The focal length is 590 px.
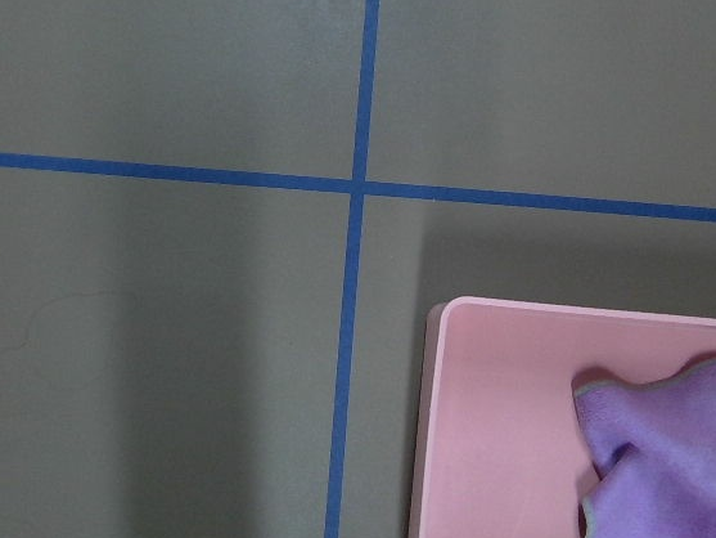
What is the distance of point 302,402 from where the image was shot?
433 millimetres

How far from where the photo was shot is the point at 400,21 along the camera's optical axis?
43.6cm

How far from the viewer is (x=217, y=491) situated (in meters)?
0.431

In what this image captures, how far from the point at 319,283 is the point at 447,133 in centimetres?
14.6

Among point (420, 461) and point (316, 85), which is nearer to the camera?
point (420, 461)

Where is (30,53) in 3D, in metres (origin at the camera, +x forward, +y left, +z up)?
(0.426, 0.239, 0.157)

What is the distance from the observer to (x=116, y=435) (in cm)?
42.8

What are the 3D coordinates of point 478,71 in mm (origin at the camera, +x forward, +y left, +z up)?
(438, -89, 146)

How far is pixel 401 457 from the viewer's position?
0.436 meters

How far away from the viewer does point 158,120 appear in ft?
1.409

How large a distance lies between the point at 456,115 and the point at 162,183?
0.221 m

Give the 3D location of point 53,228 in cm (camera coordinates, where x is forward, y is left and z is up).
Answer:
(42.7, 22.0, 2.9)

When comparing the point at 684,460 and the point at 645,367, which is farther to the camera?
the point at 645,367

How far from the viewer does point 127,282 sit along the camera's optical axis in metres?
0.429

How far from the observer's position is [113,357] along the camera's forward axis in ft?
1.405

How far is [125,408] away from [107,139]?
19.5 centimetres

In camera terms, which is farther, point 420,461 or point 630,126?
point 630,126

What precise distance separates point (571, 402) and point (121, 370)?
32.7 cm

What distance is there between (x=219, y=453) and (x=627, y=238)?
33.8 centimetres

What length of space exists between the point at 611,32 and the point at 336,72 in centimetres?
20.8

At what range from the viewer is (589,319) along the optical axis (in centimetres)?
43.8
